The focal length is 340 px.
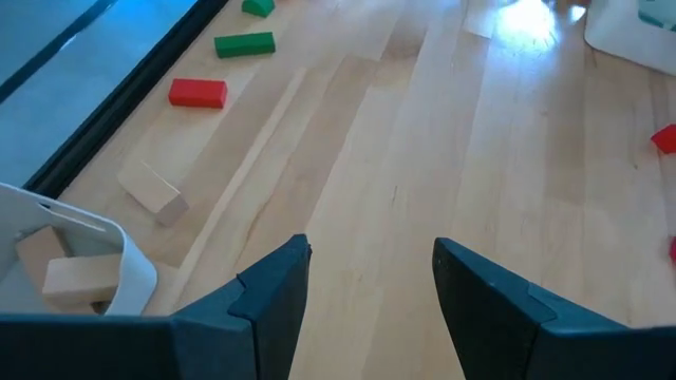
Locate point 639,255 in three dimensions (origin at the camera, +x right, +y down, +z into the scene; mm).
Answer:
(320, 66, 363)

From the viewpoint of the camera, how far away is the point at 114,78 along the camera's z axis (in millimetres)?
1486

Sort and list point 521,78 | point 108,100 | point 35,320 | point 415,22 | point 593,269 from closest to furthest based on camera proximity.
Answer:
1. point 35,320
2. point 593,269
3. point 108,100
4. point 521,78
5. point 415,22

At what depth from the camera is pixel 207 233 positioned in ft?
1.095

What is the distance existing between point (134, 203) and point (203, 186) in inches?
2.66

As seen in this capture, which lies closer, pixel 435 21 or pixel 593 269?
pixel 593 269

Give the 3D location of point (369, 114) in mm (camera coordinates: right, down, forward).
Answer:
(35, -98, 423)

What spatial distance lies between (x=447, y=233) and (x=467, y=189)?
63 mm

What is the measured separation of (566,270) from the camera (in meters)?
0.347

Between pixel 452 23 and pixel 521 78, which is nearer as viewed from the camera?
pixel 521 78

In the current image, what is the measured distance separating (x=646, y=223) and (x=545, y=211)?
0.392 ft

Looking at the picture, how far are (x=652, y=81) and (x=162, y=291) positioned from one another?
0.700 metres

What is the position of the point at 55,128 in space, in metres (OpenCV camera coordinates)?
(-1.126, -0.260, 1.334)

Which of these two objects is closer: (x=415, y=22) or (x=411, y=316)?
(x=411, y=316)

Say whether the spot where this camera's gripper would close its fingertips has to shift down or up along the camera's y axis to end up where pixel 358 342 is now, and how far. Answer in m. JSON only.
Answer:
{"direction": "down", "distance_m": 0.111}

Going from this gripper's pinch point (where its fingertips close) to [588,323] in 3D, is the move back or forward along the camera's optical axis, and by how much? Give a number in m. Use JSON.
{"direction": "back", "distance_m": 0.053}

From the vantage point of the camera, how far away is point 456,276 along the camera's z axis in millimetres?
86

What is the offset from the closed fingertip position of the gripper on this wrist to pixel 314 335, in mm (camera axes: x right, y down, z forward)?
(-34, 104, 189)

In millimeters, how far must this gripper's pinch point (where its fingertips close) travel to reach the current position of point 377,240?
240

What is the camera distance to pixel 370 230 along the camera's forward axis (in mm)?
351

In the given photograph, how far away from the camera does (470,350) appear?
0.264ft

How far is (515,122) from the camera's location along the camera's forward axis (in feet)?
1.440

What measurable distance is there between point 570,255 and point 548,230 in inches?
1.28

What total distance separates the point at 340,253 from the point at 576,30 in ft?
1.782

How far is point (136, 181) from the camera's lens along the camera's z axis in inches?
12.69

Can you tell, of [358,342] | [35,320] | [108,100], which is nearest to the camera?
[35,320]

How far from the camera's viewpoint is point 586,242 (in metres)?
0.366
